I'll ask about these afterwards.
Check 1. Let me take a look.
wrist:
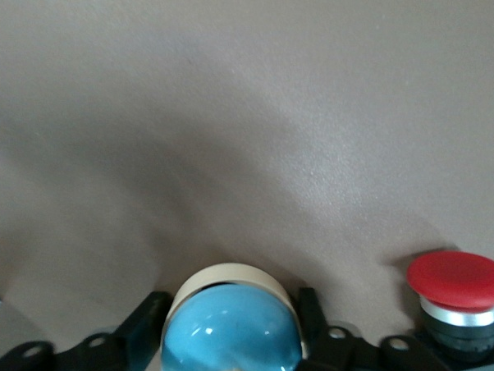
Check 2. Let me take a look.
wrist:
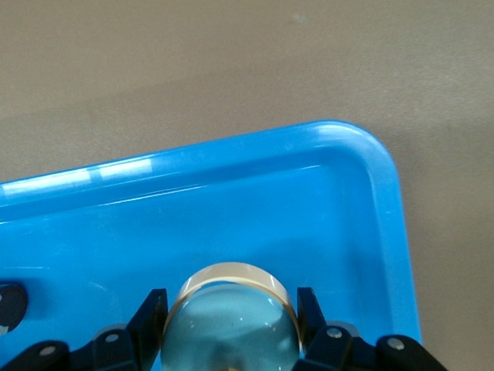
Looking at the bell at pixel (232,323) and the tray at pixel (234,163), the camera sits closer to the bell.
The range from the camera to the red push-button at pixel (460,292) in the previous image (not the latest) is 11.9 cm.
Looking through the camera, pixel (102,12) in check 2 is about 19.6 cm away.
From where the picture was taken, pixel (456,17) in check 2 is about 17.8 cm away.
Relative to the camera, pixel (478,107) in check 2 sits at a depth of 18.2 cm.
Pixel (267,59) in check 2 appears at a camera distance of 19.0 cm.
